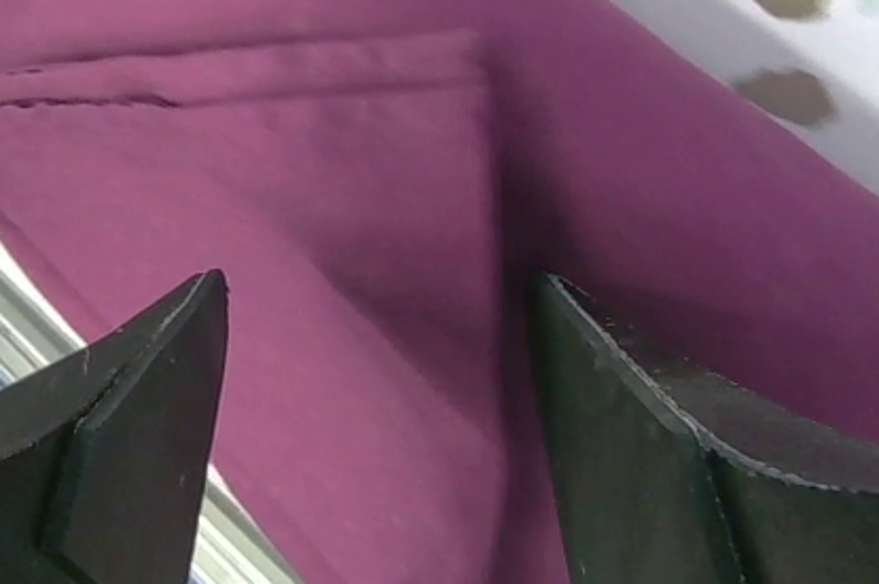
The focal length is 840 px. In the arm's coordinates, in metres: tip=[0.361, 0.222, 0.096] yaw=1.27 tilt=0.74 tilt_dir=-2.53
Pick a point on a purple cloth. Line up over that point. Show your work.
Purple cloth: at (250, 51)
Where the gripper would land: (429, 253)
Offset right in the image ≈ -0.046 m
Offset up in the image ≈ 0.032 m
Image right, in the arm's axes = (cos(yaw), sin(yaw)) = (cos(1.27), sin(1.27)) = (0.296, 0.955)
Image up, in the arm's axes = (-sin(yaw), cos(yaw)) = (-0.955, 0.296)
Move = offset right * image right + offset up * image up = -0.046 * (0.296, 0.955) + 0.032 * (-0.955, 0.296) = (-0.044, -0.034) m
Target = tip + move = (0.361, 0.222) + (-0.044, -0.034) = (0.317, 0.188) m
Length of the move = sqrt((-0.044)^2 + (-0.034)^2) = 0.056 m
Lined up before moving (within 0.02 m)? 0.056 >= 0.02, so no
